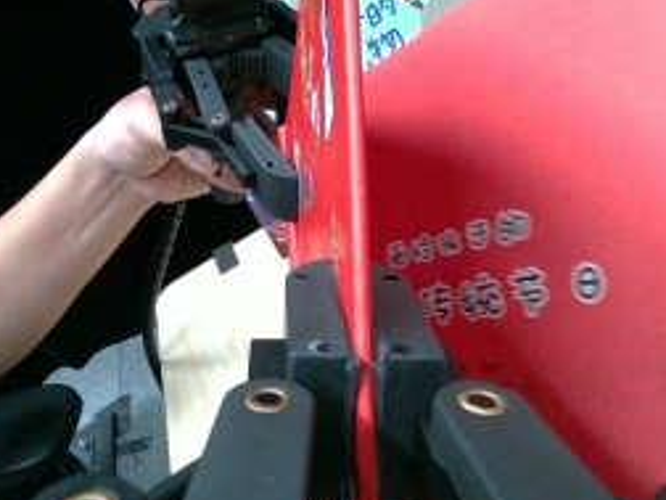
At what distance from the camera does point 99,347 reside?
1397 millimetres

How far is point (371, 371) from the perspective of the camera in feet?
0.255

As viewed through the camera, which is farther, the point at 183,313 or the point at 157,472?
the point at 157,472

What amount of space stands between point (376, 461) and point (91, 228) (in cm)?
36.2

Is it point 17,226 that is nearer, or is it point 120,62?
point 17,226

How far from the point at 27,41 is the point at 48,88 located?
0.302 feet

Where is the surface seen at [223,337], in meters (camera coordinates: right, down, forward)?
(-0.093, 0.074, 0.478)

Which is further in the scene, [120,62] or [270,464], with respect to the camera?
[120,62]

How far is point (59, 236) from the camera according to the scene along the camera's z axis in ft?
1.269

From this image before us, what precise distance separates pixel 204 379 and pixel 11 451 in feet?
0.588

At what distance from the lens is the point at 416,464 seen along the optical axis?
0.249 feet

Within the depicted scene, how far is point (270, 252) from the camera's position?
1.775 feet

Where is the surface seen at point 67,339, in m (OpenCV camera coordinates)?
(-0.653, 0.221, 1.356)

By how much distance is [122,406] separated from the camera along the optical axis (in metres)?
1.503

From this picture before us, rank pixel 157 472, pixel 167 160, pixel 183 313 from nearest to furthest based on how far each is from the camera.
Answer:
pixel 167 160 → pixel 183 313 → pixel 157 472

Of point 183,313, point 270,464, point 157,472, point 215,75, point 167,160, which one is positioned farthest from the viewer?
point 157,472

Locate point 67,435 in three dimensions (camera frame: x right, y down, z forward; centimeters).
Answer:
(-22.3, 15.6, 46.0)

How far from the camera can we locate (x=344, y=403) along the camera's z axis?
0.254ft

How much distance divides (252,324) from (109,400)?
4.108 ft

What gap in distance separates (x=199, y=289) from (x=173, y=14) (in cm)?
32.3

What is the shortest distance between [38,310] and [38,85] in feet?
2.676

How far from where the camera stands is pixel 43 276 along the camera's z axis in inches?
15.53

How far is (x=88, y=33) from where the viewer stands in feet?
3.397
